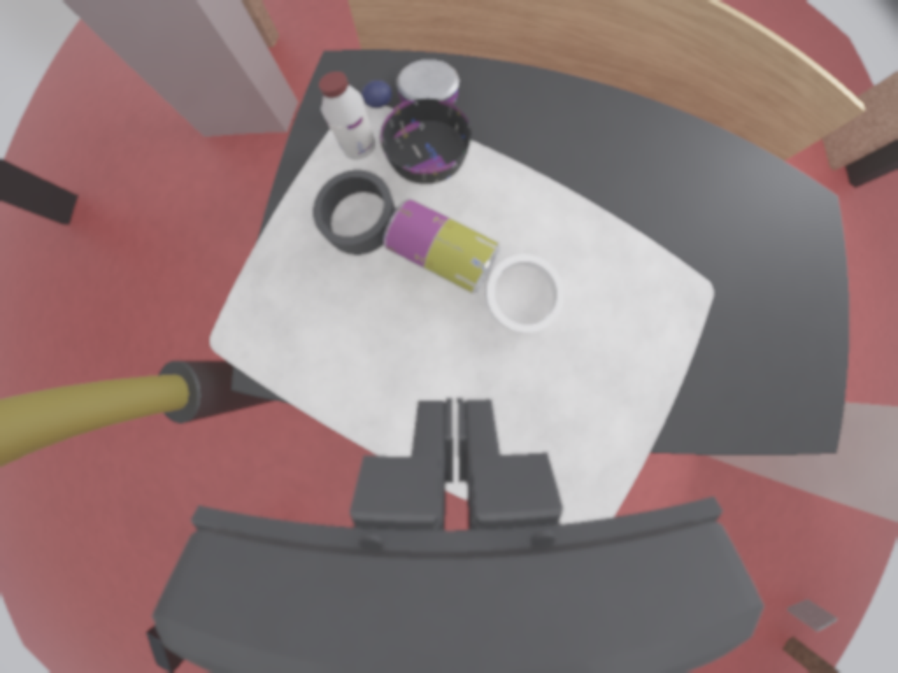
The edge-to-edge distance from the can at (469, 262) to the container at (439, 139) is 3 cm.
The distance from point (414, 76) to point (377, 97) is 6 cm.
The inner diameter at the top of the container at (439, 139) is 11 cm.
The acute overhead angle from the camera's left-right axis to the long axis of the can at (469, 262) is 28 deg.
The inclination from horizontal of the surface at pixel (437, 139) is 0 deg.
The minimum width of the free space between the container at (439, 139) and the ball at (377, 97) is 4 cm.
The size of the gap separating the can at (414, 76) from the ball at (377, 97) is 1 cm.
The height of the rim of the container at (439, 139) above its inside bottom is 5 cm.
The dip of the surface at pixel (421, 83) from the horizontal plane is 0 deg.
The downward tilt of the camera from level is 87 deg.
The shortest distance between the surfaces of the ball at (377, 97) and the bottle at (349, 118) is 3 cm.
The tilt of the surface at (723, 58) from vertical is 0 deg.
